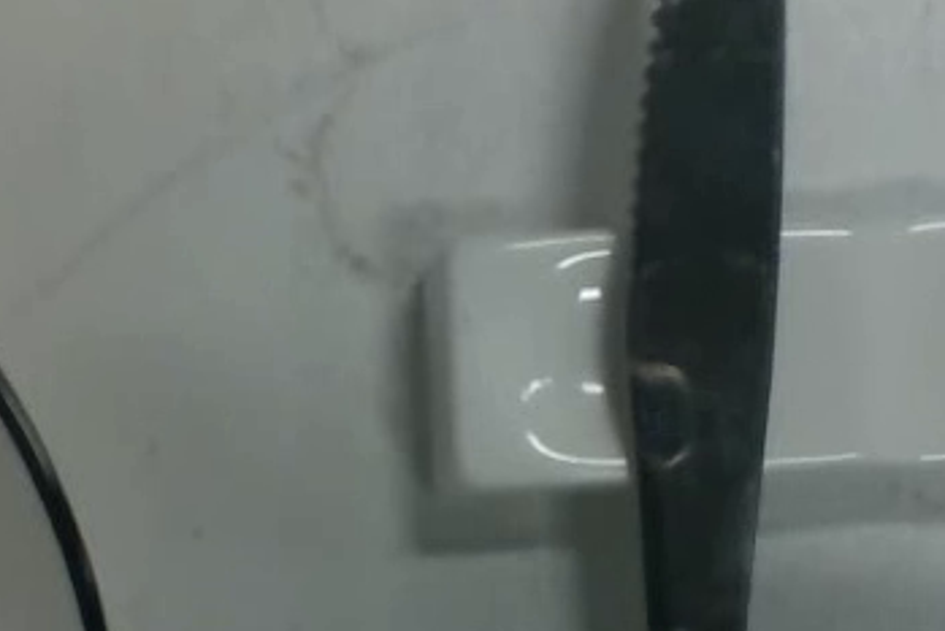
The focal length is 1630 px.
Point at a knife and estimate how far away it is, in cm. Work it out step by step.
Position in the image: (705, 467)
Opposite edges: (628, 437), (766, 446)
Span in pixels = √((766 - 628)² + (446 - 437)²) = 138 px
Physical span ≈ 1.6 cm
Depth = focal length · physical span / span in pixels = 1630 · 1.6 / 138 = 18.9 cm
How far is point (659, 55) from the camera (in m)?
0.185
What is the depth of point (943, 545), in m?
0.203
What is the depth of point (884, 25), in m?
0.208
